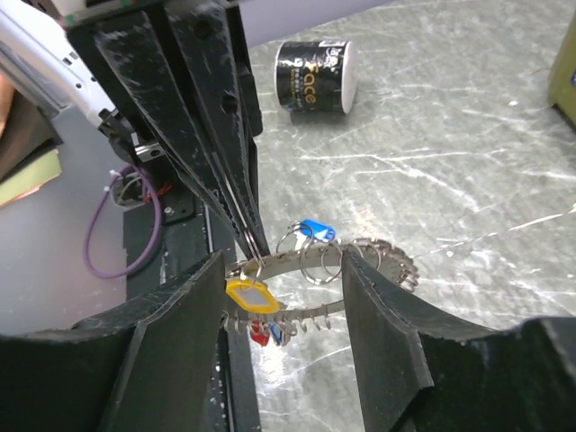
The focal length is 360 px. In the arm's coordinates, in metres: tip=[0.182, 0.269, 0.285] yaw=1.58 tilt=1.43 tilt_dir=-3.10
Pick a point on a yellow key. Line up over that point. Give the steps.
Yellow key: at (253, 296)
Going straight down, the gripper lands at: (343, 363)
Gap right in the image ≈ -0.027 m
Gap up in the image ≈ -0.001 m
Image right, in the arm's axes = (cos(yaw), sin(yaw)) = (cos(1.58), sin(1.58)) = (-0.009, 1.000)
Image up, in the arm's axes = (-sin(yaw), cos(yaw)) = (-1.000, -0.009)
Move = gap right * image right + gap up * image up = -0.027 * (-0.009, 1.000) + (-0.001) * (-1.000, -0.009) = (0.001, -0.027) m
Goal = tip + move = (0.182, 0.269) + (0.001, -0.027) = (0.183, 0.242) m
Distance to move = sqrt(0.001^2 + (-0.027)^2) = 0.027 m
Lined up already (within 0.02 m)? 0.027 >= 0.02, so no
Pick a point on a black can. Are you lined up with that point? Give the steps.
Black can: at (315, 76)
Going straight down, the gripper lands at: (343, 363)
Gap right in the image ≈ -0.008 m
Gap up in the image ≈ 0.357 m
Image right, in the arm's axes = (cos(yaw), sin(yaw)) = (cos(1.58), sin(1.58)) = (-0.009, 1.000)
Image up, in the arm's axes = (-sin(yaw), cos(yaw)) = (-1.000, -0.009)
Move = gap right * image right + gap up * image up = -0.008 * (-0.009, 1.000) + 0.357 * (-1.000, -0.009) = (-0.357, -0.011) m
Goal = tip + move = (0.182, 0.269) + (-0.357, -0.011) = (-0.175, 0.258) m
Distance to move = sqrt((-0.357)^2 + (-0.011)^2) = 0.357 m
Lined up (within 0.02 m)? 0.357 >= 0.02, so no
